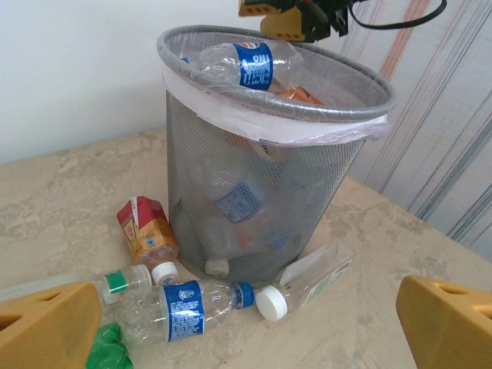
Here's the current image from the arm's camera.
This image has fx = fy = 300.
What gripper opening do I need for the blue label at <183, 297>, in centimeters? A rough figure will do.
4
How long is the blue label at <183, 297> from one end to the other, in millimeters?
57
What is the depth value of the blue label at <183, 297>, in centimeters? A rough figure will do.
34
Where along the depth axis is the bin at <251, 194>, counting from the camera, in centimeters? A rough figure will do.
30
